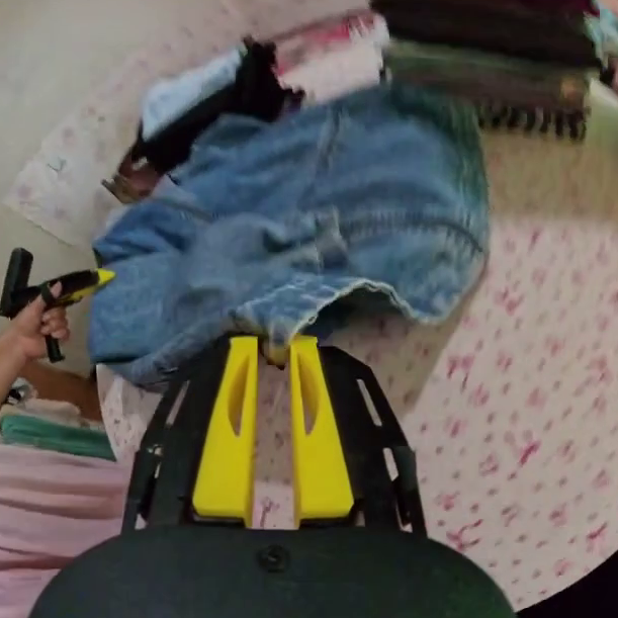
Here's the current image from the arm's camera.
Which object has the greater depth, the point at (349, 481) or the point at (466, 545)? Comparing how far the point at (349, 481) and the point at (466, 545) are from the camera, the farther is the point at (466, 545).
Give me the range from the camera to the point at (171, 481). (Unit: centimeters) From where the picture was taken, the point at (171, 481) is about 5.6 cm away.
How far is the point at (490, 488) from me, looking through this camera in centimeters? From the lens, the point at (490, 488) is about 18.3 cm away.
Which is closer to where the photo was taken from, the point at (189, 122) or the point at (504, 416)? The point at (189, 122) and the point at (504, 416) differ in depth, and the closer of them is the point at (504, 416).
What is the Euclidean distance between the point at (189, 122) and the point at (470, 322) in centimeters? The distance separating the point at (189, 122) and the point at (470, 322) is roughly 63.0 cm.
